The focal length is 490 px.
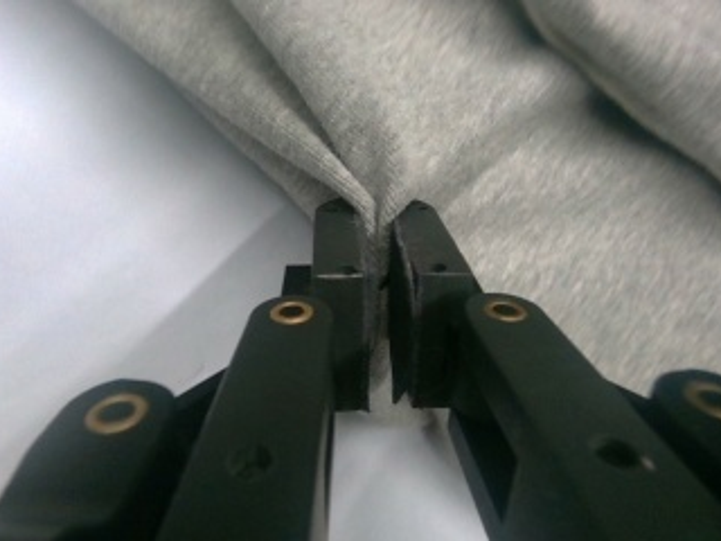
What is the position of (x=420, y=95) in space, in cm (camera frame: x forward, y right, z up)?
(11.4, 1.4, 4.1)

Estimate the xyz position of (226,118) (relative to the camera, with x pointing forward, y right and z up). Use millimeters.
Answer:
(99, -28, 31)

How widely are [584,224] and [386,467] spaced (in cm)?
7.6

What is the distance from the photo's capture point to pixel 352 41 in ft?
0.362

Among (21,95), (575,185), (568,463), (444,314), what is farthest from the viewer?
(575,185)

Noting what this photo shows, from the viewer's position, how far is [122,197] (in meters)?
0.104

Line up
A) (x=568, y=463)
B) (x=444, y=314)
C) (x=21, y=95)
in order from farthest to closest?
1. (x=21, y=95)
2. (x=444, y=314)
3. (x=568, y=463)

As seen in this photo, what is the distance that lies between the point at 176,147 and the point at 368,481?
0.281 ft

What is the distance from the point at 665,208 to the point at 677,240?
0.033 feet

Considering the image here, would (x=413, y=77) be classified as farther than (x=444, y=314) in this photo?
Yes

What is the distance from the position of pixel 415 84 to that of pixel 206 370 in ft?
0.263

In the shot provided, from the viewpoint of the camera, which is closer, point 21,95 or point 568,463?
point 568,463

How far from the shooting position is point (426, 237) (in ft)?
0.304

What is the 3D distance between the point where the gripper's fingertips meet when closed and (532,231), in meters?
0.041

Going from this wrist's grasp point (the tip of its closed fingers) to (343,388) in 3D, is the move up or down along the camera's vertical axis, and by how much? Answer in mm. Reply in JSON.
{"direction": "down", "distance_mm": 25}

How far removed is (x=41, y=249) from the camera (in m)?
0.097

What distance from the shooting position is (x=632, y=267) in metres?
0.122

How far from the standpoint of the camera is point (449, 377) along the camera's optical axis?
0.085 metres

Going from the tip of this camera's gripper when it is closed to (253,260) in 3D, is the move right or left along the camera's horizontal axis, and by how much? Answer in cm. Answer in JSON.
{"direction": "left", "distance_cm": 2.5}

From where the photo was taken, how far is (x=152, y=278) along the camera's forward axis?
0.335ft

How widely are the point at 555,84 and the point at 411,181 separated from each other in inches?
2.52

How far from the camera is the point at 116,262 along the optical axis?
3.96 inches

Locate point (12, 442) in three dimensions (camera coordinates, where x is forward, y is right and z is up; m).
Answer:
(0.088, -0.065, -0.032)

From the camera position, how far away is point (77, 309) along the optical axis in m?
0.096

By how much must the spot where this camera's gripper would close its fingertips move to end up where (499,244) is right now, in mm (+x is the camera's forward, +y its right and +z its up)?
(5, 30, 1)

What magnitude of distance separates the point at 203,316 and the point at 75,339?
0.082ft

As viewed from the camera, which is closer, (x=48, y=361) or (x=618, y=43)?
(x=48, y=361)
